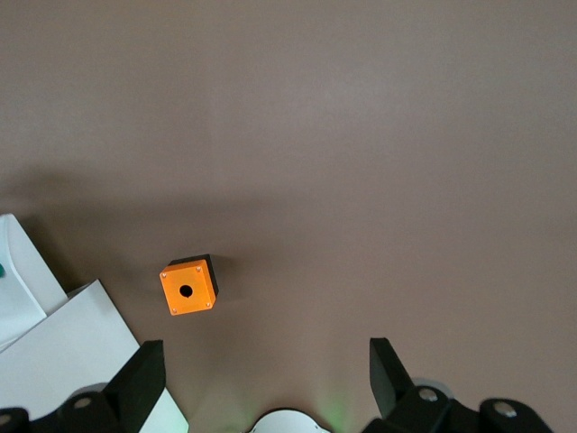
### The orange box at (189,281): still ahead of the fingertips after they advance 20 centimetres in the direction they face? Reply YES or NO.
YES

### Does the end effector need a leftward or rightward shift to align with the orange box?
left

